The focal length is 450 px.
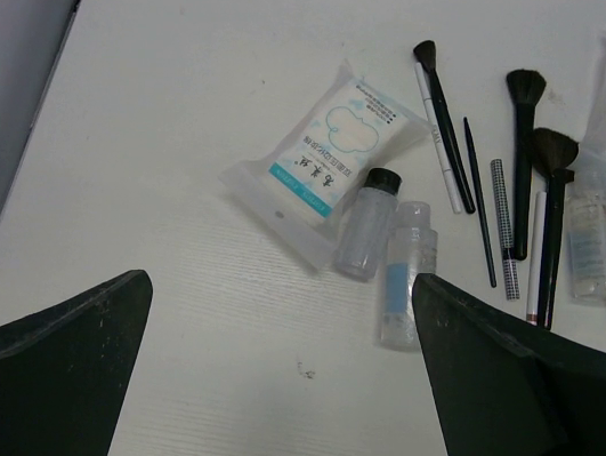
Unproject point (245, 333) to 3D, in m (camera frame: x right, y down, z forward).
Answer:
(-0.047, 0.087, 0.368)

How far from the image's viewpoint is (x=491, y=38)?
1.476 ft

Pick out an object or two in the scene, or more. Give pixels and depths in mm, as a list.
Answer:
- white blue-printed packet (325, 154): 363 mm

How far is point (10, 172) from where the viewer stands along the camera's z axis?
0.41 metres

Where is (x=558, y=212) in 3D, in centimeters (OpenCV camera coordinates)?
(23.0, -1.4, 40.1)

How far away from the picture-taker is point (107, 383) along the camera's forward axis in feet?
0.39

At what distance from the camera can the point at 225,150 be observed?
0.41 m

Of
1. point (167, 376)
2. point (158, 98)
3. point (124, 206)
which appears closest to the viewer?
point (167, 376)

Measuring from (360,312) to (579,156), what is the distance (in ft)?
0.80

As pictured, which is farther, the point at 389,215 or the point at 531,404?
the point at 389,215

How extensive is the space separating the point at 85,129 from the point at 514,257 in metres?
0.40

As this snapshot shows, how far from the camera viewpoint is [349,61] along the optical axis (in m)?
0.43

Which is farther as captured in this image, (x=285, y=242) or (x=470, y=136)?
(x=470, y=136)

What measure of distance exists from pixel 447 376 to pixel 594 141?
0.38 m

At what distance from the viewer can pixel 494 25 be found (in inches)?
17.86

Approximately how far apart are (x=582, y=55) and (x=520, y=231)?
0.21 m

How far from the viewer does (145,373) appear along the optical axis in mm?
356

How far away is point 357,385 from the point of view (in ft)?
1.19
